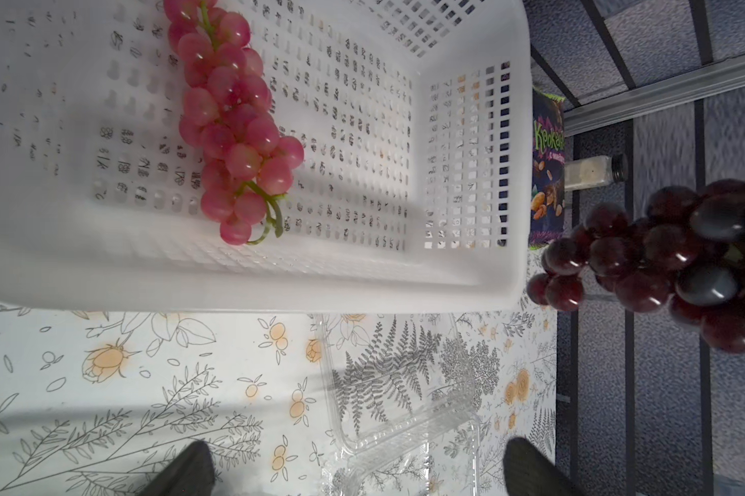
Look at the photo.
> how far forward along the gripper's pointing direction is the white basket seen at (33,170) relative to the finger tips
About 110 mm along the axis.
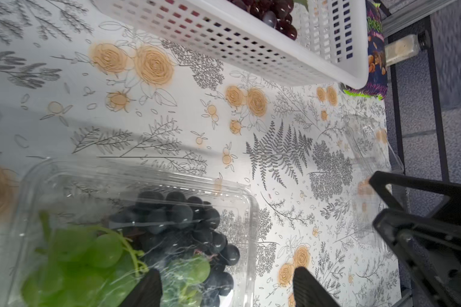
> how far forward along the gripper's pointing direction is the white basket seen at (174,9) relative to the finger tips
About 132 mm along the axis.
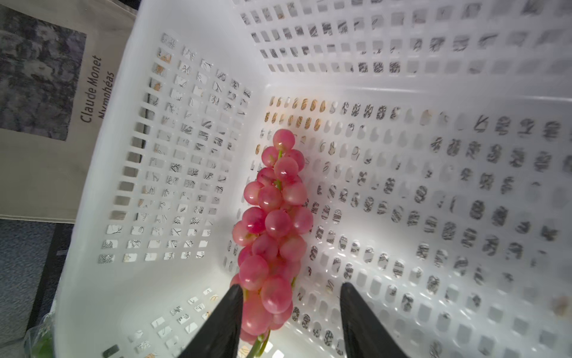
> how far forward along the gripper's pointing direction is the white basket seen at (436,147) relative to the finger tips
About 62 mm along the axis.
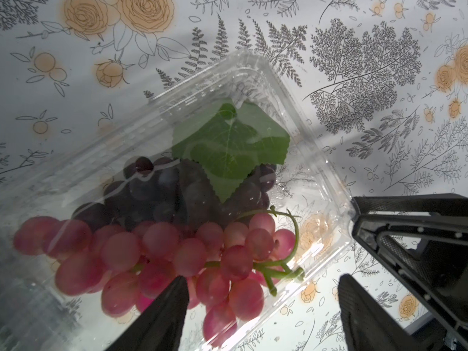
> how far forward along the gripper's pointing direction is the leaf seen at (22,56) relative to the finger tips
About 94 mm along the axis.
